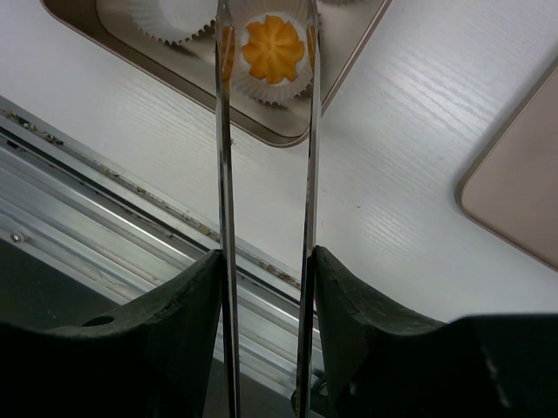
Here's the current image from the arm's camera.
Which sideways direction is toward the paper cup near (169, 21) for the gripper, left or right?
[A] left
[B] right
[A]
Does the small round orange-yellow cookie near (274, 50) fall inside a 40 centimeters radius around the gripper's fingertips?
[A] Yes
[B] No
[A]
